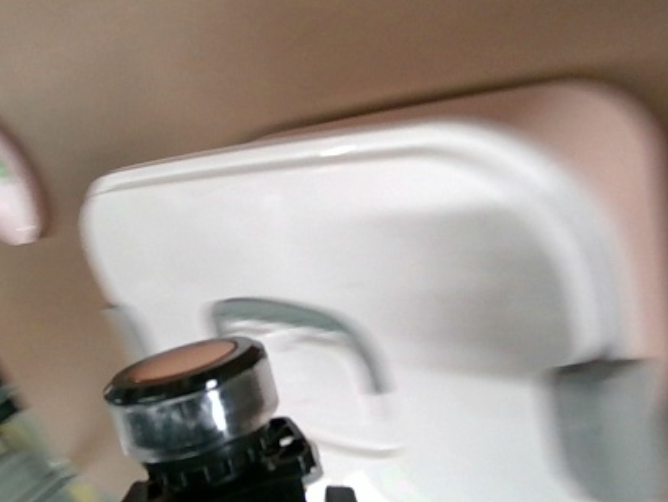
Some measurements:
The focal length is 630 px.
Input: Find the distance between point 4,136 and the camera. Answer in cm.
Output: 75.0 cm
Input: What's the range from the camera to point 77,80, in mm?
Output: 598 mm
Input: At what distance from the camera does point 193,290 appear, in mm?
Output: 348 mm
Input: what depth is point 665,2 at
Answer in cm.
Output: 29.4 cm
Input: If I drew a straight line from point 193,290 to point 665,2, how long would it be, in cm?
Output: 26.5 cm
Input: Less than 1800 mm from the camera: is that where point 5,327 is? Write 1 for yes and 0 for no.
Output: 1
